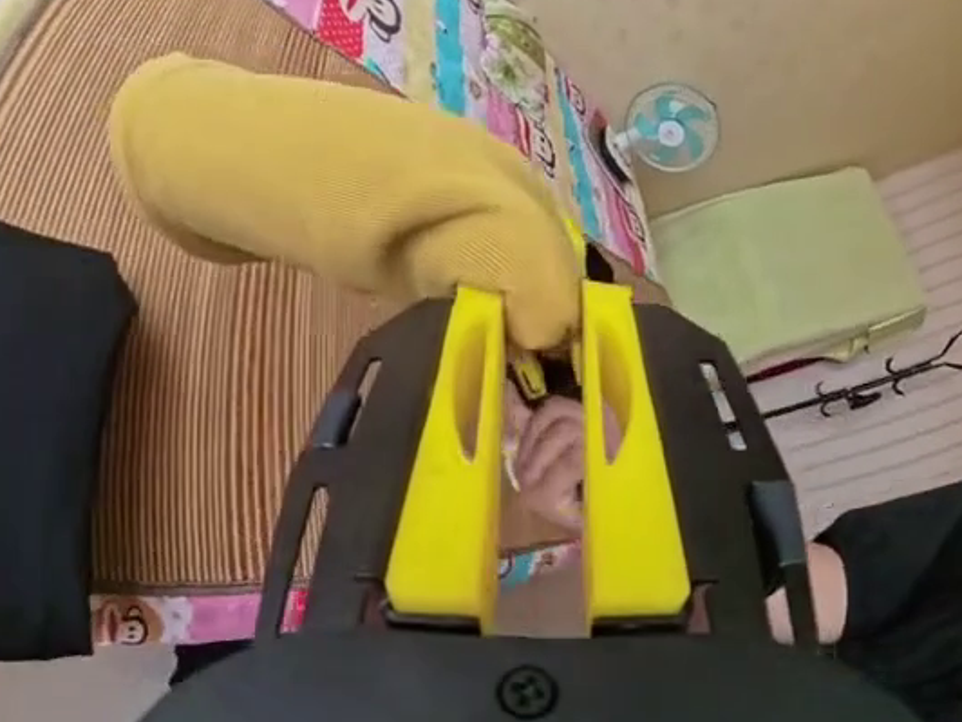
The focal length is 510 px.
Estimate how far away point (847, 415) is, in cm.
253.3
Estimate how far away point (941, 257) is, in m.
2.528
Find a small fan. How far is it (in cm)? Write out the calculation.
Position in the image: (673, 129)
Edges: (622, 127), (716, 127)
Size in pixels = 716 - 622 = 94 px
True size ≈ 39.3 cm
Depth = focal length × true size / size in pixels = 510 × 39.3 / 94 = 213.2 cm
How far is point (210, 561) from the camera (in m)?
0.464
